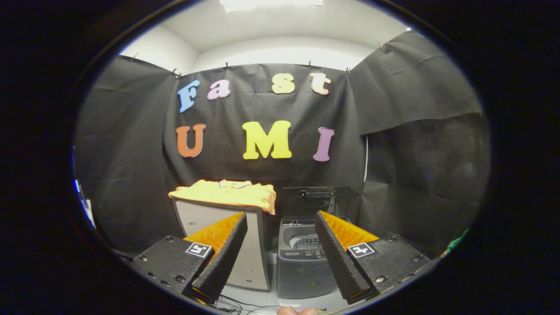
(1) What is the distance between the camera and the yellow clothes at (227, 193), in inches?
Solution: The camera is 20.0 inches from the yellow clothes at (227, 193).
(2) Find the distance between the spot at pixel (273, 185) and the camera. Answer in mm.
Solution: About 1068 millimetres.
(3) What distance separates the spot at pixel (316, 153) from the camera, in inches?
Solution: About 41.3 inches from the camera.
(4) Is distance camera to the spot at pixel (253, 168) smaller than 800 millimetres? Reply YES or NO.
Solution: NO
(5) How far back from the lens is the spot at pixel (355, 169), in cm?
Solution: I'd estimate 101.1 centimetres.
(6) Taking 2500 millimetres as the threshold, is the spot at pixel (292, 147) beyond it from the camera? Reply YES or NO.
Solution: NO
